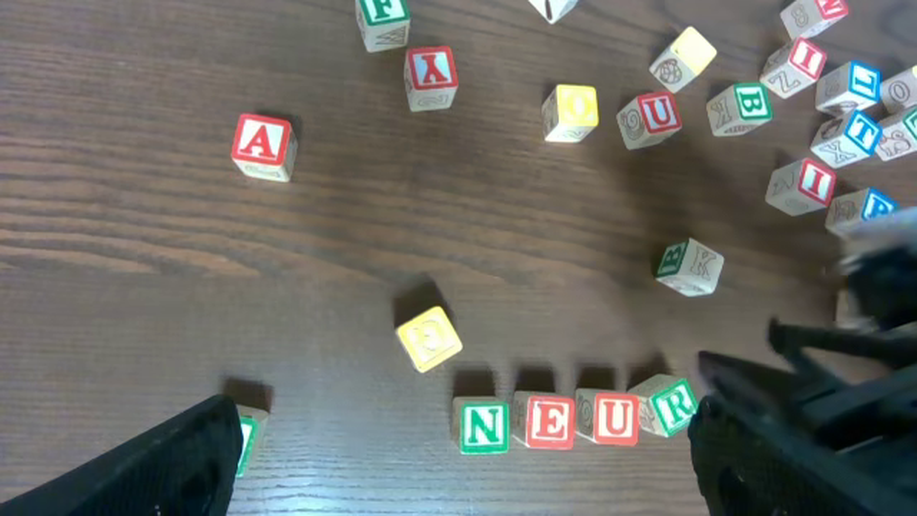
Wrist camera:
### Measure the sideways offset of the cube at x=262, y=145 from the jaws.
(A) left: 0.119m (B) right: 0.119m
A

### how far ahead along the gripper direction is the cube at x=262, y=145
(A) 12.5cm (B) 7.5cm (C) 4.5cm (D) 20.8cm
D

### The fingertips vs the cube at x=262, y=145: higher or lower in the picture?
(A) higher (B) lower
B

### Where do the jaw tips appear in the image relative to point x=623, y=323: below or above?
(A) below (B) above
A

